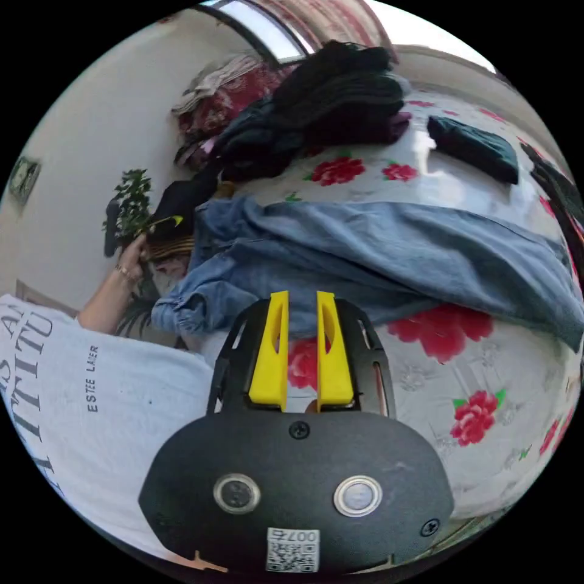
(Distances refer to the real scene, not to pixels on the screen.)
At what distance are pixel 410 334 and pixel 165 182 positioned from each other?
5.232ft

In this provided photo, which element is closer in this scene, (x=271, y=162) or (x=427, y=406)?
(x=427, y=406)

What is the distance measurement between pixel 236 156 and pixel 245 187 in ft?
0.459

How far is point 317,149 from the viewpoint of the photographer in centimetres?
46.8

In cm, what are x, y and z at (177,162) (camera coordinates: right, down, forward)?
(-86.5, -100.5, 85.3)

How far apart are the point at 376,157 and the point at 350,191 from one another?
16.8cm

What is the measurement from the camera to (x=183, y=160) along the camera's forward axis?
838 mm

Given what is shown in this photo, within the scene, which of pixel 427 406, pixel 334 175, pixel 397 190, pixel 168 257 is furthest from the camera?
pixel 168 257

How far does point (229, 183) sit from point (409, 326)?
2.547ft

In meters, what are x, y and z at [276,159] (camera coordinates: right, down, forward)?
(-0.064, -0.502, 0.498)

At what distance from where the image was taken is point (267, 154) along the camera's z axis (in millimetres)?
493

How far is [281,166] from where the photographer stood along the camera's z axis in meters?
0.501

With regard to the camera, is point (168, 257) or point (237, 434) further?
point (168, 257)

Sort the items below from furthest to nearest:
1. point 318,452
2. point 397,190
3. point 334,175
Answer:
point 334,175
point 397,190
point 318,452

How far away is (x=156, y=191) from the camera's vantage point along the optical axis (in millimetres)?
851

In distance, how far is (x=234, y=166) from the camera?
0.575 meters

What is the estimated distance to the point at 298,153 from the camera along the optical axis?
50.3cm

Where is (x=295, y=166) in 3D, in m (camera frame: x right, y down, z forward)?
(0.006, -0.445, 0.480)

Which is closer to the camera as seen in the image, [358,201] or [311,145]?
[358,201]

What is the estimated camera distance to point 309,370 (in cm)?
25.1

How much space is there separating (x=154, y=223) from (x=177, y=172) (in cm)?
94.6

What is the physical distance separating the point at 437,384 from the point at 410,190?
36.0cm

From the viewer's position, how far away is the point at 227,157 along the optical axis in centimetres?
53.0
